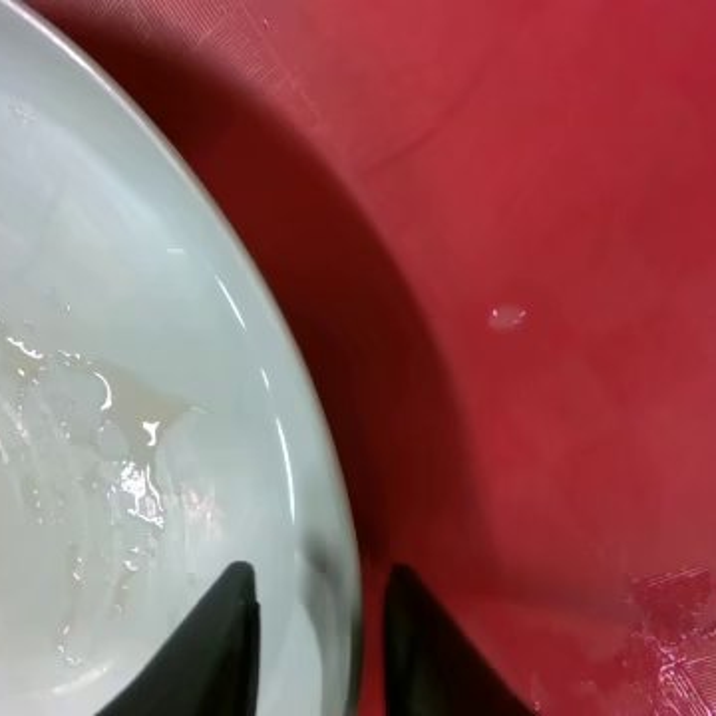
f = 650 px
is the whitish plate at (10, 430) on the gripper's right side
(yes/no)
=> No
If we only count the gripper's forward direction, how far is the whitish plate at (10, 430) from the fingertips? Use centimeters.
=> 2.1
